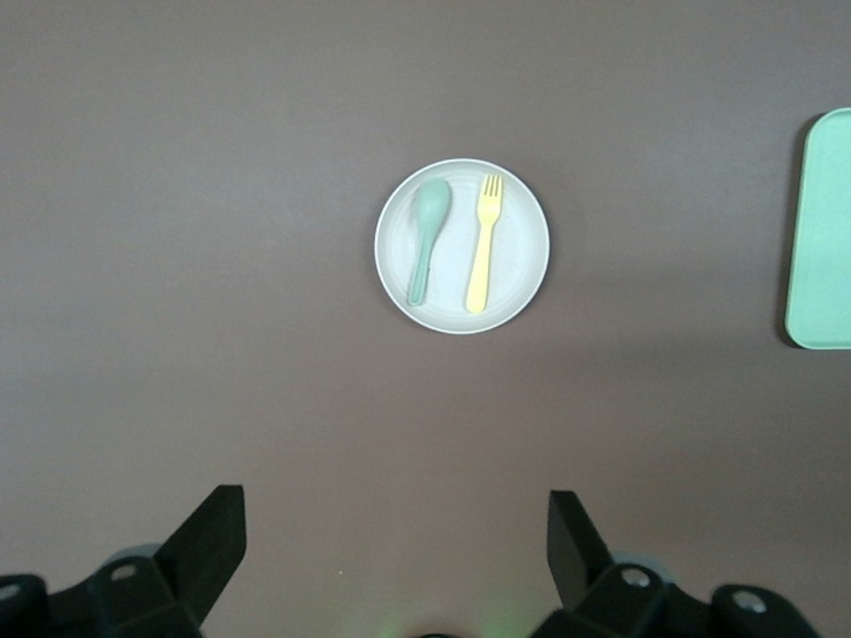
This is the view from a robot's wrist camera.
Prompt: Next, the distance between the light-green tray located at (819,282) and the fork located at (488,209). (in m)
Response: About 0.388 m

Prompt: depth from camera for the spoon
(in m)
Response: About 0.595 m

Prompt: From where this photo was taken, how far away is the plate located at (521,235)? (in m)
Response: About 0.603 m

Prompt: I'd like to know the distance between the spoon located at (432,198) and the plate located at (521,235). (in m)
Response: About 0.112 m

